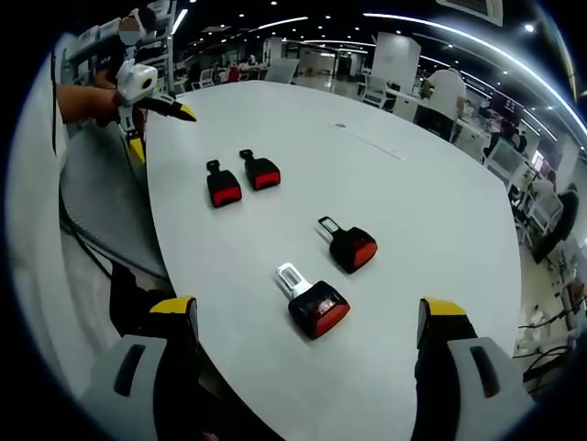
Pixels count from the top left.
**Question:** Is the distance from the camera to the surface at (328, 243) smaller than the distance from the camera to the surface at (213, 351)? Reply YES or NO.
**Answer:** NO

**Question:** How far is the surface at (157, 104) from where the picture was taken?
**Answer:** about 25.9 centimeters

**Question:** camera to the surface at (240, 72) longer than camera to the surface at (328, 235)? Reply YES or NO.
**Answer:** YES

**Question:** Can you tell how much farther the camera is from the surface at (385, 75) than from the surface at (207, 298)?
**Answer:** about 300.0 centimeters

**Question:** Kindly provide the distance between the surface at (240, 72) and the surface at (157, 104).
**Answer:** about 455.9 centimeters

**Question:** distance the surface at (207, 298) and the surface at (328, 235)
**Answer:** about 19.5 centimeters

